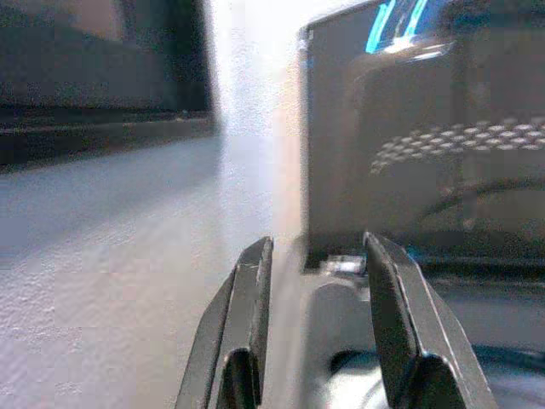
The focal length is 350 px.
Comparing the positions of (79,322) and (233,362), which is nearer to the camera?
(233,362)

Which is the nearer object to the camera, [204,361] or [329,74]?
[204,361]

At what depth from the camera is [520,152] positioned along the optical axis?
0.364m

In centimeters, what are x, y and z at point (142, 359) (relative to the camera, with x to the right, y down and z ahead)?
(-13.7, 16.2, 35.6)

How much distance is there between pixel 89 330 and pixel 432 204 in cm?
36.0

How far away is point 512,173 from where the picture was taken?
0.371 meters

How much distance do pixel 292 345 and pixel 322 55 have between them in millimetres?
291

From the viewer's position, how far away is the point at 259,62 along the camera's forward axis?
529 millimetres

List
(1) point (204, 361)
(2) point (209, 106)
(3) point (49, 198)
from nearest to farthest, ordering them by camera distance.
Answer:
(1) point (204, 361)
(3) point (49, 198)
(2) point (209, 106)

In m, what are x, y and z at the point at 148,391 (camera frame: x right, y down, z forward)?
(-0.135, 0.201, 0.366)

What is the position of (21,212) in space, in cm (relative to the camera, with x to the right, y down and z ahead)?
(-15.8, 0.6, 21.5)

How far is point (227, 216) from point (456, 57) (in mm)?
402

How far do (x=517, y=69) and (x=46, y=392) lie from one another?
0.487 m

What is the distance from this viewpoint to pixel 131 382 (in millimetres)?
336

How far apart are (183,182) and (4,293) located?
266 mm

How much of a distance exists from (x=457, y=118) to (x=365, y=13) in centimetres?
14.6

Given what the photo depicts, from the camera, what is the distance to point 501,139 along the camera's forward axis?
363 mm

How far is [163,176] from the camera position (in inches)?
15.86

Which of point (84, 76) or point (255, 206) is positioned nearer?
point (84, 76)

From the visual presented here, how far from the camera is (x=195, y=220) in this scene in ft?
1.634

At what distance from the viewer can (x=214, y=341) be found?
0.231 feet

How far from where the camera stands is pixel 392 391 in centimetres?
7.7

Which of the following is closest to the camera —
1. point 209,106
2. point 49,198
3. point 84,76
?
point 49,198
